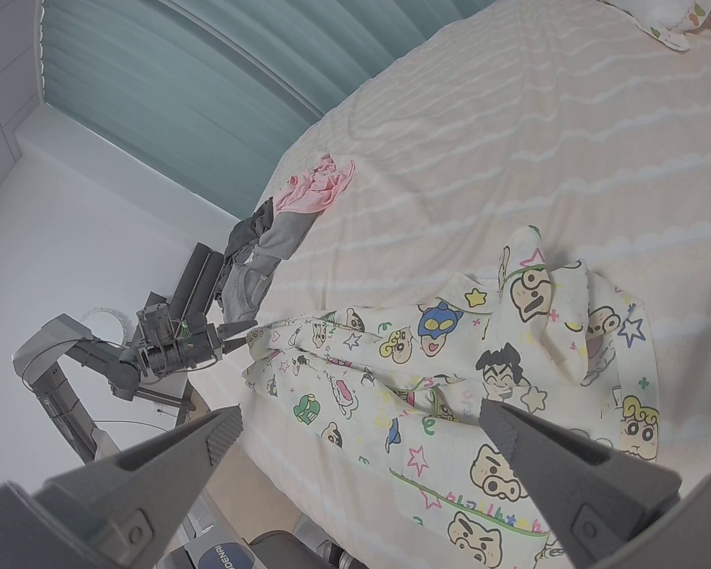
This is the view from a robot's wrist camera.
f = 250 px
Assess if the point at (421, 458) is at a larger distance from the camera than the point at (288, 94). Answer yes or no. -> No.
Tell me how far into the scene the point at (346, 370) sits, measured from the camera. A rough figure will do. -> 12 inches.
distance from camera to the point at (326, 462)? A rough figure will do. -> 11 inches.
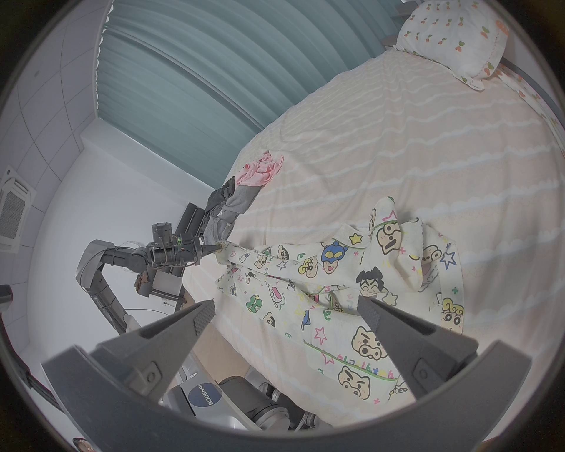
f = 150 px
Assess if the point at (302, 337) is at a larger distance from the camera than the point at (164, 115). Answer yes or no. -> No.
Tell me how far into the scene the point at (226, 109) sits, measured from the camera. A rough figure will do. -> 50 inches.
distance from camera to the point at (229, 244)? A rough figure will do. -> 19 inches.
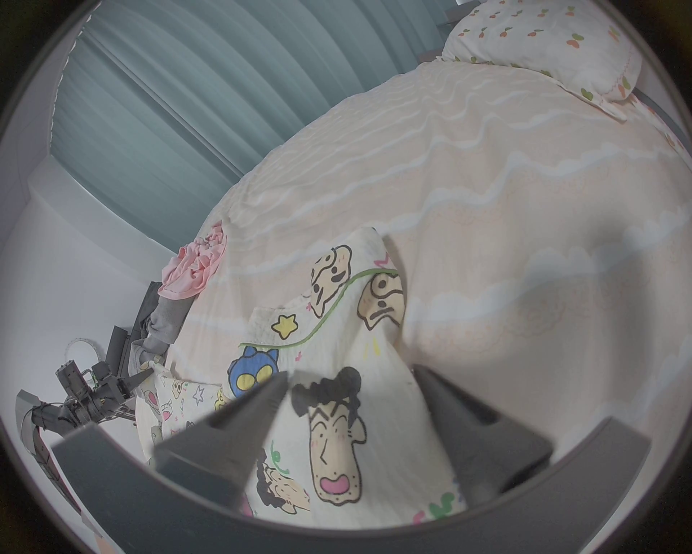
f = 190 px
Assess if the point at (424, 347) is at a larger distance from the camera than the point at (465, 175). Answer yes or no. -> No.
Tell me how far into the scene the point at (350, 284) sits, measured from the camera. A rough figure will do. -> 4 inches.
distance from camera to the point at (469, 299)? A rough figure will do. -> 3 inches.
